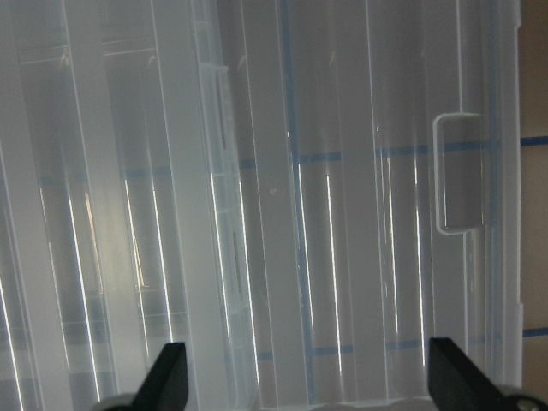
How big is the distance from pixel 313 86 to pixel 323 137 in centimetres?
5.8

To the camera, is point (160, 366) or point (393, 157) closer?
point (160, 366)

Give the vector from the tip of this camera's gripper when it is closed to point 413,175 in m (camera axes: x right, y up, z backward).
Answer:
(0.150, 0.093, -0.309)

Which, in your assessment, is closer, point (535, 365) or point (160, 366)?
point (160, 366)

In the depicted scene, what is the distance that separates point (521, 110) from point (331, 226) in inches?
10.15

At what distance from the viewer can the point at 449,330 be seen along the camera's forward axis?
1.626ft

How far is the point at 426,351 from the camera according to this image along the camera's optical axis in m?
0.502

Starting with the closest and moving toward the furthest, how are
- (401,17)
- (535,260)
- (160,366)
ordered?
(160,366)
(401,17)
(535,260)

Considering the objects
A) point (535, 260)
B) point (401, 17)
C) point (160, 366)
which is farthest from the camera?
point (535, 260)

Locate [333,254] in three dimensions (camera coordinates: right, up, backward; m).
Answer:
(0.070, -0.059, -0.480)

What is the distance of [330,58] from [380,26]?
0.218ft

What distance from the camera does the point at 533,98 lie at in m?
0.459

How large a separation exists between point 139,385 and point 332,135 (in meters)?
0.360

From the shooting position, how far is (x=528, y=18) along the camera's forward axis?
446 millimetres

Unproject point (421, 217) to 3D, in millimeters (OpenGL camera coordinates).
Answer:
(174, -15, -476)

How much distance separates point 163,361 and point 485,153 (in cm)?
45.4

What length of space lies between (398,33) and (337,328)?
35.3cm

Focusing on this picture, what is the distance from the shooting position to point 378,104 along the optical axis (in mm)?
458

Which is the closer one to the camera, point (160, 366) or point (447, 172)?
point (160, 366)

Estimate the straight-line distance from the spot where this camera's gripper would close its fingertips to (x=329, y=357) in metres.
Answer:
0.366

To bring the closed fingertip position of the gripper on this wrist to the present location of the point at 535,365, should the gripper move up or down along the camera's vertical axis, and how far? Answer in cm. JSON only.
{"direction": "down", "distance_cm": 14.6}

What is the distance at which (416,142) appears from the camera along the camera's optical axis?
46.4cm

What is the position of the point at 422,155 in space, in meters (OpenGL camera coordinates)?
(0.172, 0.059, -0.466)

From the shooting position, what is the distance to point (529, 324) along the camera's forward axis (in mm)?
496

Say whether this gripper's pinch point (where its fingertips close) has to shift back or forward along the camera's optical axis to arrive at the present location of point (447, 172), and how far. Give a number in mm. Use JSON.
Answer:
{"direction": "forward", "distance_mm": 310}

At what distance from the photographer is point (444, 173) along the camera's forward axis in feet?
1.541

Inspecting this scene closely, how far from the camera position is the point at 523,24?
1.468 ft
